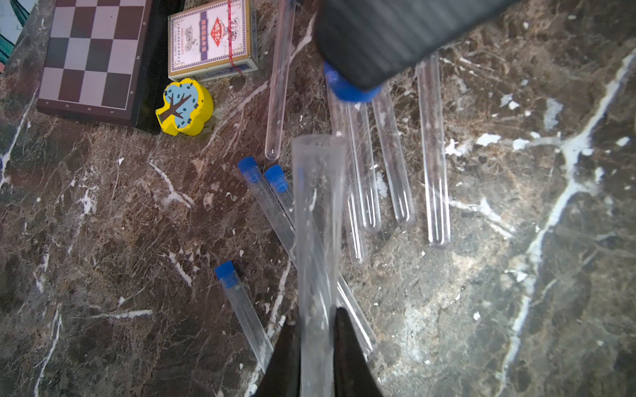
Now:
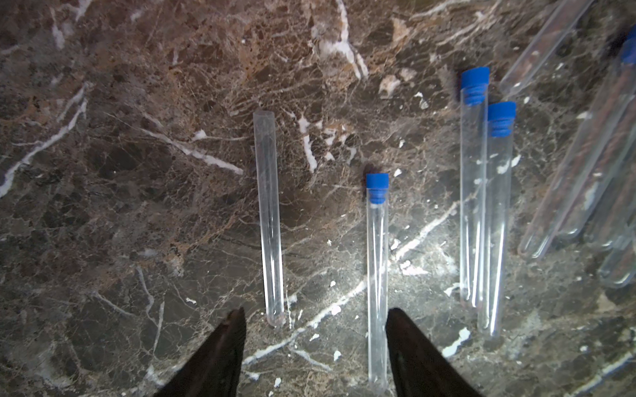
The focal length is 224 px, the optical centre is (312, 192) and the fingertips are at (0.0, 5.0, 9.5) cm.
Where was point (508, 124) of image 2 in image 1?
[283, 178]
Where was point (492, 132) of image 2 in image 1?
[277, 189]
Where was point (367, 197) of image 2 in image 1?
[225, 285]
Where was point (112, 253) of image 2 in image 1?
out of view
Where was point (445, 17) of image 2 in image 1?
[219, 140]
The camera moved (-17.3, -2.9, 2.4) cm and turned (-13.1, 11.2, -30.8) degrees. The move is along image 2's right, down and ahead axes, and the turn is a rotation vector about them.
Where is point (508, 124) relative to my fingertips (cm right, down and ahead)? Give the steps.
In image 1: (283, 178)
Lens distortion: small
Without the rotation = (283, 178) rotated by (13.1, -11.2, 30.8) degrees = (263, 99)
Parallax in x = 263 - 508 = -245 px
Pixels from centre = 263 - 312 = -49 px
Depth = (focal length × move right - pixels from centre × move ahead) / parallax = (224 × (-17.3) - (-49) × 2.4) / (-245) = (-3875.2 - (-117.6)) / (-245) = -3757.6 / (-245) = 15.3 cm
Right of the camera ≈ 13.5 cm
Down from the camera ≈ -4.4 cm
From the fingertips = (right, down, depth) - fingertips = (13.5, -4.4, 15.3) - (0.0, 5.0, 9.5) = (13.5, -9.4, 5.8) cm
Between the fingers? no
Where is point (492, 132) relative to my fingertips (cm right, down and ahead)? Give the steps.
In image 1: (277, 189)
Lens distortion: small
Without the rotation = (277, 189) rotated by (13.1, -11.2, 30.8) degrees = (251, 106)
Parallax in x = 251 - 492 = -241 px
Pixels from centre = 251 - 312 = -61 px
Depth = (focal length × move right - pixels from centre × move ahead) / parallax = (224 × (-17.3) - (-61) × 2.4) / (-241) = (-3875.2 - (-146.4)) / (-241) = -3728.8 / (-241) = 15.5 cm
Right of the camera ≈ 12.5 cm
Down from the camera ≈ -3.9 cm
From the fingertips = (right, down, depth) - fingertips = (12.5, -3.9, 15.5) - (0.0, 5.0, 9.5) = (12.5, -8.9, 6.0) cm
Between the fingers? no
